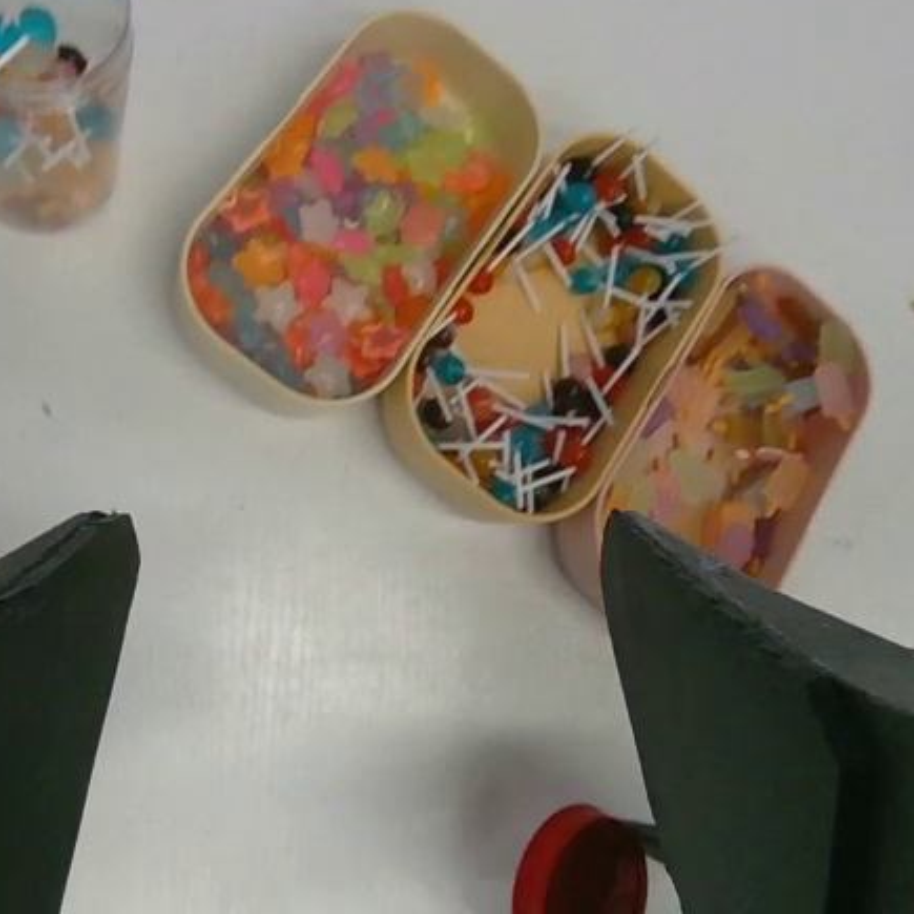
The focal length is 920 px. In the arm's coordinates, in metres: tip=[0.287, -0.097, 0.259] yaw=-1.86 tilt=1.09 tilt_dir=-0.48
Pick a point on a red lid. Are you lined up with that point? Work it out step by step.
Red lid: at (580, 873)
Going straight down, the gripper lands at: (169, 565)
Gap right in the picture ≈ 0.151 m
Gap up in the picture ≈ -0.117 m
Picture right, in the arm's axes = (cos(yaw), sin(yaw)) = (cos(-1.86), sin(-1.86)) = (-0.285, -0.958)
Picture up, in the arm's axes = (-sin(yaw), cos(yaw)) = (0.958, -0.285)
Move = gap right × picture right + gap up × picture up = 0.151 × (-0.285, -0.958) + (-0.117) × (0.958, -0.285) = (-0.155, -0.111) m
New position = tip + move = (0.287, -0.097) + (-0.155, -0.111) = (0.132, -0.208) m
Distance to move = √((-0.155)² + (-0.111)²) = 0.191 m
Lined up (within 0.02 m)? 0.191 ≥ 0.02, so no
